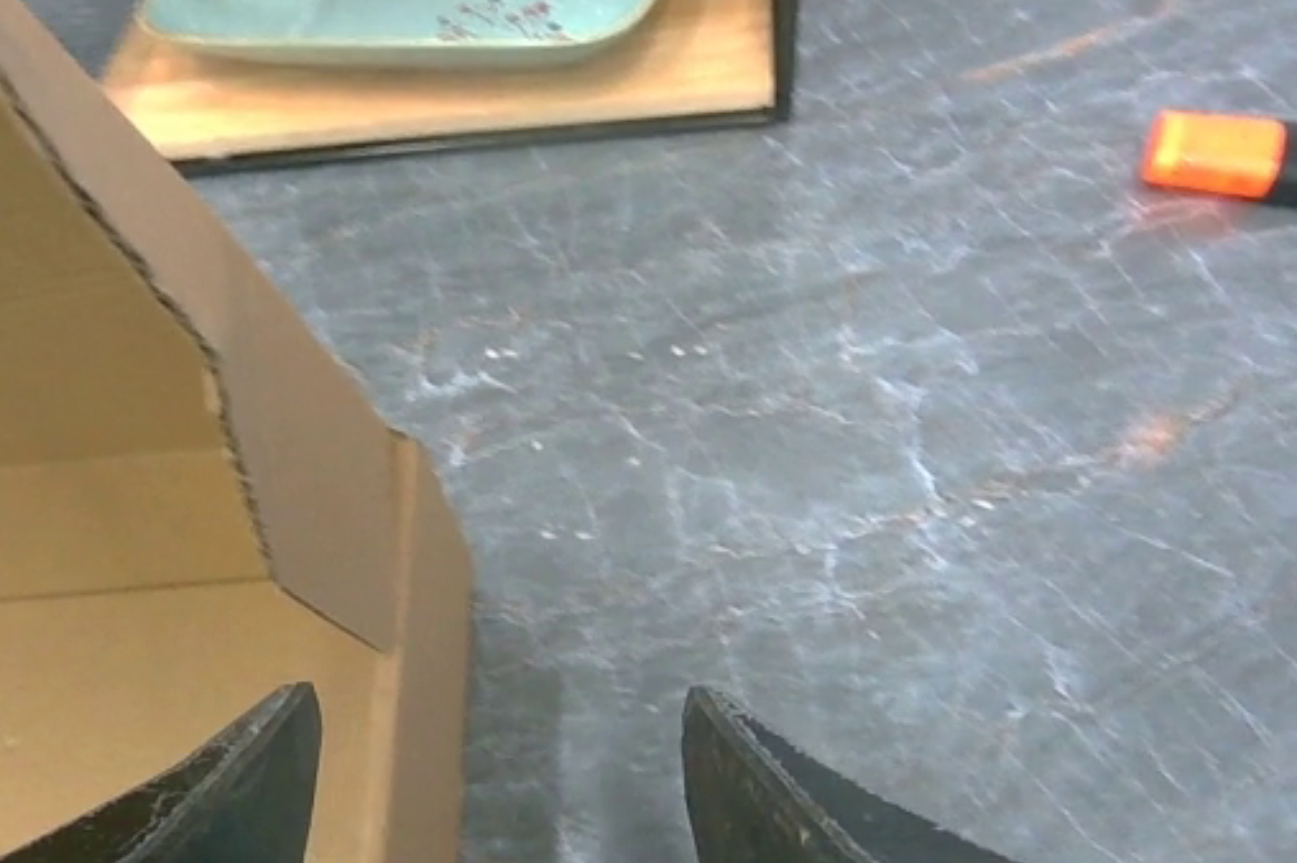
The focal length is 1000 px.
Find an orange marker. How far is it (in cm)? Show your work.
Pixel: (1208, 154)
Endpoints: (1237, 195), (1248, 117)
Span in pixels = √((1248 − 1237)² + (195 − 117)²) = 79 px
True span ≈ 2.3 cm
Distance from the camera = focal length × true span / span in pixels = 1000 × 2.3 / 79 = 29.1 cm
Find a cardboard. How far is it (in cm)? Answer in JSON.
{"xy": [49, 494], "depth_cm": 25.5}
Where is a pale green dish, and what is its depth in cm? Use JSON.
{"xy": [271, 8], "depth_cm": 40.7}
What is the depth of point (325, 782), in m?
0.257
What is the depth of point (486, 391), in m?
0.321
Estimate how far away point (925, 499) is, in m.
0.273
